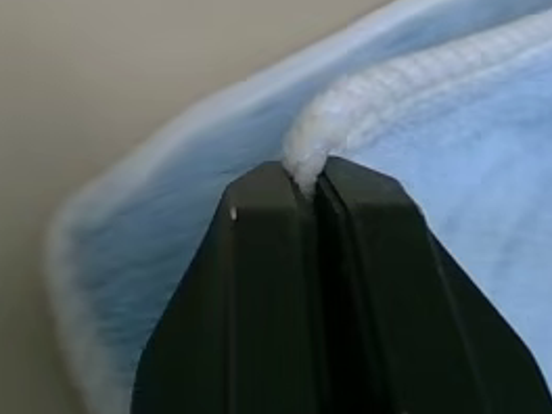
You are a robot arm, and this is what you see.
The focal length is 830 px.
Input: Tell me how far into the scene the spot at [247, 180] sits, measured from the camera. Answer in millimeters.
Output: 90
Input: So how far away from us is the spot at [220, 228] in this picture (millimeters)?
Output: 78
Input: What's the depth to the spot at [40, 63] (millimeters)?
Output: 167
Input: Check whether the distance from the camera to the spot at [320, 369] is below 200 mm. Write 1 for yes and 0 for no.
Output: 1
Input: I want to know how far the spot at [297, 210] is from the camera. Answer in millimeters.
Output: 80
Input: Compute the depth of the spot at [415, 226] in camera coordinates. Answer in millimeters.
Output: 77
Input: Quick one: depth of the spot at [139, 398] (millimeters)?
Output: 65
